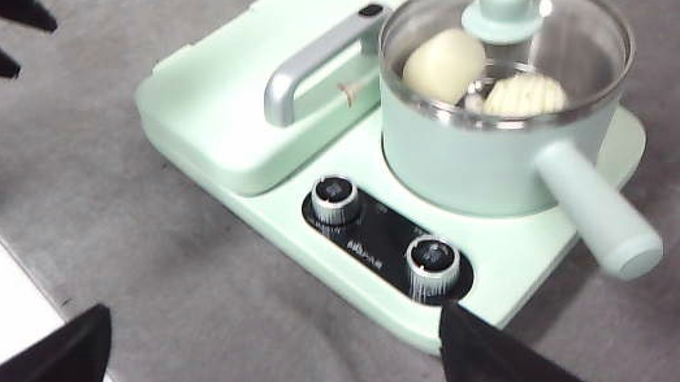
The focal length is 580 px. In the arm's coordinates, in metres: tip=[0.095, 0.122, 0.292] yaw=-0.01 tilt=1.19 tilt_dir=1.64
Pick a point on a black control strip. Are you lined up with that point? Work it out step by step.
Black control strip: pixel (388, 237)
Where the gripper would land if lowered straight down: below the image
Offset right in the image ≈ 0.039 m
Offset up in the image ≈ 0.197 m
Image right, in the arm's axes = (cos(yaw), sin(yaw)) = (cos(-0.01), sin(-0.01)) = (1.000, -0.010)
Image up, in the arm's axes = (-sin(yaw), cos(yaw)) = (0.010, 1.000)
Move = offset right × image right + offset up × image up = 0.039 × (1.000, -0.010) + 0.197 × (0.010, 1.000) = (0.041, 0.197) m
New position = tip + move = (0.095, 0.122) + (0.041, 0.197) = (0.136, 0.319) m
Length of the move = √(0.041² + 0.197²) = 0.201 m
Lined up (within 0.02 m)? 0.201 ≥ 0.02, so no
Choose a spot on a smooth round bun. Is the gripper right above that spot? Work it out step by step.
Smooth round bun: pixel (442, 64)
Where the gripper would land if lowered straight down: below the image
Offset right in the image ≈ 0.093 m
Offset up in the image ≈ 0.290 m
Image right, in the arm's axes = (cos(yaw), sin(yaw)) = (cos(-0.01), sin(-0.01)) = (1.000, -0.010)
Image up, in the arm's axes = (-sin(yaw), cos(yaw)) = (0.010, 1.000)
Move = offset right × image right + offset up × image up = 0.093 × (1.000, -0.010) + 0.290 × (0.010, 1.000) = (0.096, 0.289) m
New position = tip + move = (0.095, 0.122) + (0.096, 0.289) = (0.191, 0.411) m
Length of the move = √(0.096² + 0.289²) = 0.305 m
Lined up (within 0.02 m)? 0.305 ≥ 0.02, so no
